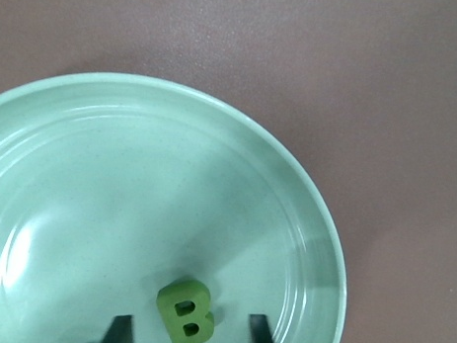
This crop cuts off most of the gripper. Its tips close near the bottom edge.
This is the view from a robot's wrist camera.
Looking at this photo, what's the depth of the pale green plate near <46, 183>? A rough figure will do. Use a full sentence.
The distance from the camera to the pale green plate near <46, 183> is 170 mm.

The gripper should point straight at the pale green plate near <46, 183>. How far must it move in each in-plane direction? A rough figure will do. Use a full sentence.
To line the gripper up with the pale green plate near <46, 183>, it should move 64 mm left and 64 mm up.

